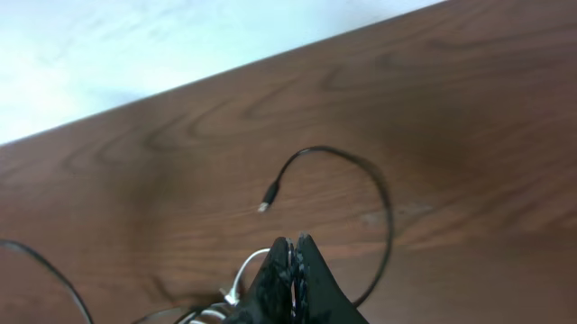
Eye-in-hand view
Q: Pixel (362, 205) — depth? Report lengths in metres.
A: Around 0.374 metres.
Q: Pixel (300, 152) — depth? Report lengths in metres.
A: Around 0.428 metres.
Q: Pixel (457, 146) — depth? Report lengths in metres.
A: Around 0.365 metres.
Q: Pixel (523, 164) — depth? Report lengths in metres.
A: Around 0.336 metres.
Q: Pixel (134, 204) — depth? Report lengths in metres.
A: Around 0.486 metres.
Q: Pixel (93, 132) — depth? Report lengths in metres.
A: Around 0.586 metres.
